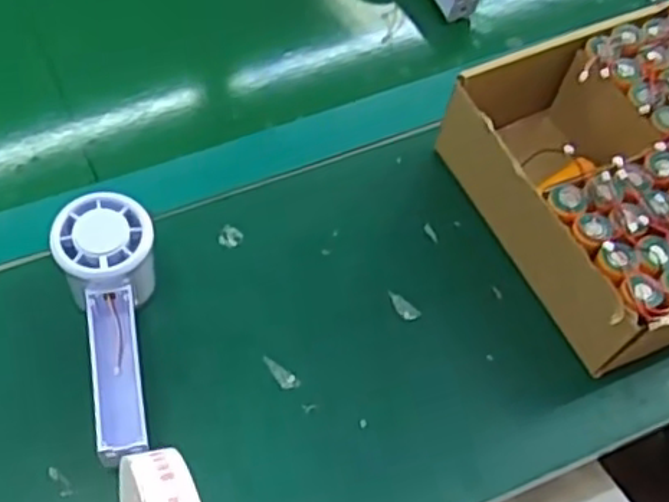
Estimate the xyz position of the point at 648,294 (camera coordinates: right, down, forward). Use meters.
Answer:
(0.166, 0.024, 0.455)

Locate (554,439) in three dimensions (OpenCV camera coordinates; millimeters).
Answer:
(128, 111, 489)

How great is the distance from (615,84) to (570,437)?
0.736 ft

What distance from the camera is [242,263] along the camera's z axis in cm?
52.5

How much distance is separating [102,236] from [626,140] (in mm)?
335

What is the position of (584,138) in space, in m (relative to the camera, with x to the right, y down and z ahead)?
(0.169, -0.076, 0.579)

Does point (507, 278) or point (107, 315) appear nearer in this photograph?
point (107, 315)

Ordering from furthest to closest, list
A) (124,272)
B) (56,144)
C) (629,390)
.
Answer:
(56,144) > (629,390) > (124,272)

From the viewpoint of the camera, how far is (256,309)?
0.509 meters

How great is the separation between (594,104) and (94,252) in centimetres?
34.0

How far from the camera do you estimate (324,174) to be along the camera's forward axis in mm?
559

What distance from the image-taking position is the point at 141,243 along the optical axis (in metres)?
0.458

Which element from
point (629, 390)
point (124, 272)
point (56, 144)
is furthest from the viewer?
point (56, 144)

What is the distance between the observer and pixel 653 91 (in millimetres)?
531

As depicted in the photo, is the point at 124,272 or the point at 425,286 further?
the point at 425,286

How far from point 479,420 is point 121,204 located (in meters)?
0.246

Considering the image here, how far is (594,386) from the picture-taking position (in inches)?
19.90

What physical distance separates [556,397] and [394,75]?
0.271 metres

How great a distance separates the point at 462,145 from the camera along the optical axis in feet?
1.782

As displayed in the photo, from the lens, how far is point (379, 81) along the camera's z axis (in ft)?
2.052

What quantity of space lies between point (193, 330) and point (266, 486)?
105mm

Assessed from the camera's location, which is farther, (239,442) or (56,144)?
(56,144)

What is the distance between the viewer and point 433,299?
1.724ft
